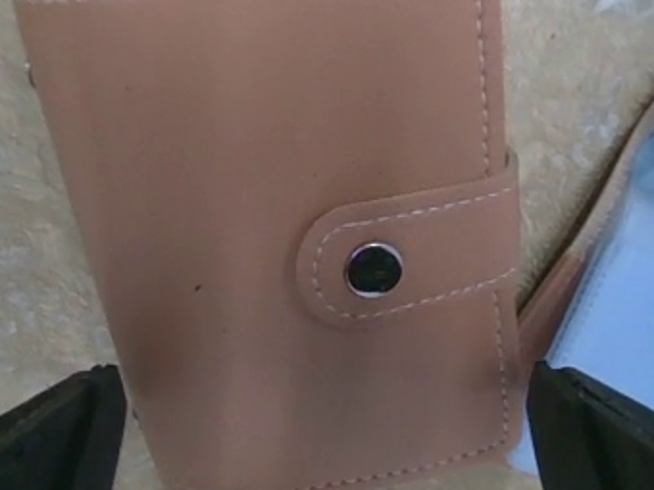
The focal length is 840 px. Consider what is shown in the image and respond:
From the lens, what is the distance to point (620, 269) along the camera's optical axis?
6.47 inches

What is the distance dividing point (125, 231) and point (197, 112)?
0.025m

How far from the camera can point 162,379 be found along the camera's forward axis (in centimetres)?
15.3

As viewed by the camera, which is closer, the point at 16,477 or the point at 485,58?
the point at 16,477

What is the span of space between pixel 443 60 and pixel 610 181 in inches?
2.27

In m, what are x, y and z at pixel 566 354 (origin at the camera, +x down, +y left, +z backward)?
(0.022, -0.049, -0.171)

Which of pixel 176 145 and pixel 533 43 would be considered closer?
pixel 176 145

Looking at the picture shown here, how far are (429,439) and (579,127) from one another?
0.067 meters

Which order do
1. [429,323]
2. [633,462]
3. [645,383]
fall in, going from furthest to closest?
1. [645,383]
2. [429,323]
3. [633,462]

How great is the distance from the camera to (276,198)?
0.436 feet

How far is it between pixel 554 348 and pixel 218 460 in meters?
0.071

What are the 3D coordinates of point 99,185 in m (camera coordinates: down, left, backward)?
(-0.010, 0.036, -0.133)

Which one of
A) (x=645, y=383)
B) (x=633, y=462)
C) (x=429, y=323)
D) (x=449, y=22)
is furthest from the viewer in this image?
(x=645, y=383)

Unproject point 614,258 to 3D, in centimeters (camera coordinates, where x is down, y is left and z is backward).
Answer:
(0.3, -5.6, -16.3)

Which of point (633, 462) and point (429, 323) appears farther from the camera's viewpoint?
point (429, 323)

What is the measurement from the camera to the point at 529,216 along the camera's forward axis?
0.173m

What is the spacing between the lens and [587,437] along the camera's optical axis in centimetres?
11.0

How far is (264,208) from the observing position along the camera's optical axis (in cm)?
13.4

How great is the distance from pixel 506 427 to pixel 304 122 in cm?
7.8

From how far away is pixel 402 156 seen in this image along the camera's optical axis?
0.132 m

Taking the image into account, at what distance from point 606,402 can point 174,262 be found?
0.070 meters

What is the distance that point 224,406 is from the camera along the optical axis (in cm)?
15.5

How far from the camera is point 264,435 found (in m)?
0.158
